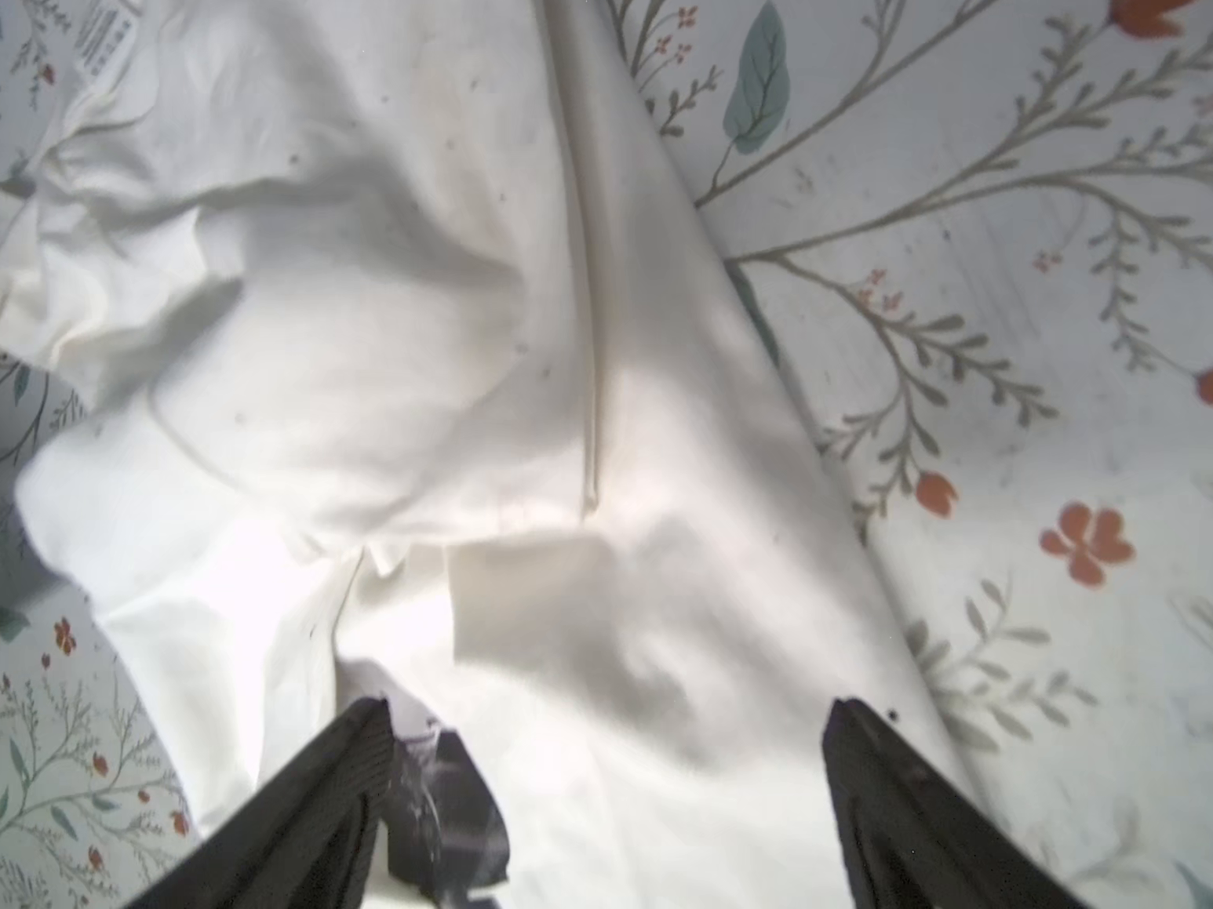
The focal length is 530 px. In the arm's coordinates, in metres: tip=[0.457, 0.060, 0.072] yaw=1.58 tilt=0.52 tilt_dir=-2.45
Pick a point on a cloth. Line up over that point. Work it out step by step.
Cloth: pixel (440, 456)
Where the gripper would land: (666, 618)
Error right in the picture ≈ -0.060 m
Error up in the picture ≈ 0.041 m
Picture right, in the arm's axes = (cos(yaw), sin(yaw)) = (cos(1.58), sin(1.58)) = (-0.009, 1.000)
Picture up, in the arm's axes = (-sin(yaw), cos(yaw)) = (-1.000, -0.009)
Move = error right × picture right + error up × picture up = -0.060 × (-0.009, 1.000) + 0.041 × (-1.000, -0.009) = (-0.040, -0.060) m
Target = tip + move = (0.457, 0.060) + (-0.040, -0.060) = (0.417, 0.000) m
Distance to move = √((-0.040)² + (-0.060)²) = 0.072 m
Lined up before the move (within 0.02 m)? 0.072 ≥ 0.02, so no
